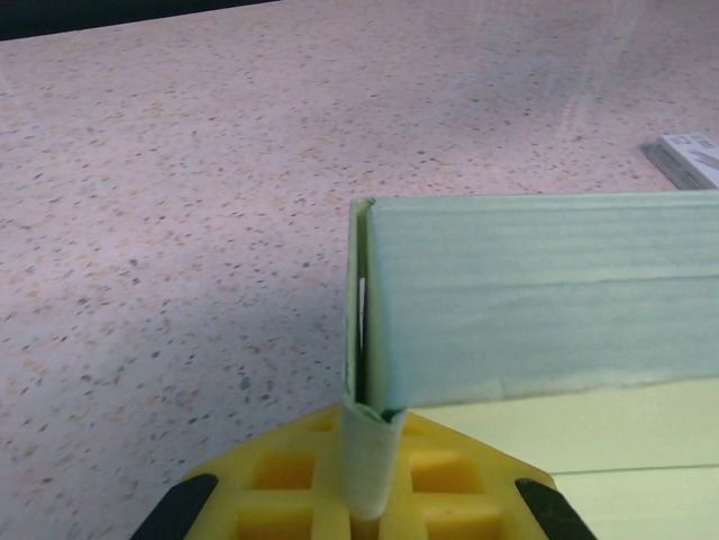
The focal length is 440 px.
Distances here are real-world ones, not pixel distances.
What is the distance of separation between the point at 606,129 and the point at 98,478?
0.34 m

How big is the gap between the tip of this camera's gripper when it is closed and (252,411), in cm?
8.1

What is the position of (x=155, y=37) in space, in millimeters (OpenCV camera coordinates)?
(-163, -186, 347)

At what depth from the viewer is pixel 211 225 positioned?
21.9cm

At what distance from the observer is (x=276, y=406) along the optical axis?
16.3cm

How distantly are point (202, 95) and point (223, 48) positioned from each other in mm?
70

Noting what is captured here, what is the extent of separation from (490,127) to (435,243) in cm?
25.2

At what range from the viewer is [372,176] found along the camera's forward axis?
0.25m

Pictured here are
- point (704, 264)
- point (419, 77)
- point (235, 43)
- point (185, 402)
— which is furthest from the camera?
point (235, 43)

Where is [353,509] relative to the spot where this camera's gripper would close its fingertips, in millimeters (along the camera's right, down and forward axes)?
(-2, -3, -36)

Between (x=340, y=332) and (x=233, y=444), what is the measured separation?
0.195ft

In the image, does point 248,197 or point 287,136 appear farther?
point 287,136

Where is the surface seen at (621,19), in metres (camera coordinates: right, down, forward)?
(0.254, -0.241, 0.418)

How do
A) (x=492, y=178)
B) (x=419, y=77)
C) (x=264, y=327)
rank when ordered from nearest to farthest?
(x=264, y=327), (x=492, y=178), (x=419, y=77)

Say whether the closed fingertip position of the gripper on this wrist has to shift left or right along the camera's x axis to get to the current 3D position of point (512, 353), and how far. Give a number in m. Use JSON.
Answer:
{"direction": "right", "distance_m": 0.017}

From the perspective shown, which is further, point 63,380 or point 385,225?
point 63,380

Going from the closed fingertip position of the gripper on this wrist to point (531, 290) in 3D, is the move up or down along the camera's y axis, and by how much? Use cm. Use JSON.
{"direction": "up", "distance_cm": 3.1}

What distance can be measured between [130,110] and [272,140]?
0.324ft

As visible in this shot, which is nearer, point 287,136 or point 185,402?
point 185,402

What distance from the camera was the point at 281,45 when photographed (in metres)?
0.35

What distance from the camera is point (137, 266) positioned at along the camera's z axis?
0.659 ft

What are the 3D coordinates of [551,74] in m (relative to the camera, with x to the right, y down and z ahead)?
(0.150, -0.152, 0.340)

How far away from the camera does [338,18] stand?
387mm

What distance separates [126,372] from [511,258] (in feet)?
0.52

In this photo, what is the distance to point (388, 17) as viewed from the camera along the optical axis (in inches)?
15.50

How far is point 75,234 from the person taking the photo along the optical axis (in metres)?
0.21

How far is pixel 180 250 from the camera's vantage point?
0.683 feet
